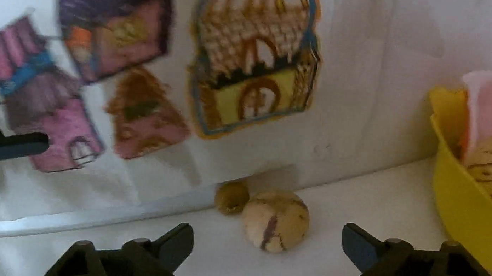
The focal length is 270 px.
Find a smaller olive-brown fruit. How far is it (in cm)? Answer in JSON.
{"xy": [232, 197], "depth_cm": 21.2}
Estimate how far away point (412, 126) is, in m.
0.233
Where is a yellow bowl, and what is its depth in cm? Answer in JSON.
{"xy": [478, 231], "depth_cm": 14.4}
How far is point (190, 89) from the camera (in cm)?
14.3
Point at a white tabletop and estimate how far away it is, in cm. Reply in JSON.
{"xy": [371, 199], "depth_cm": 23.5}
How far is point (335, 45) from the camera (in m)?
0.155
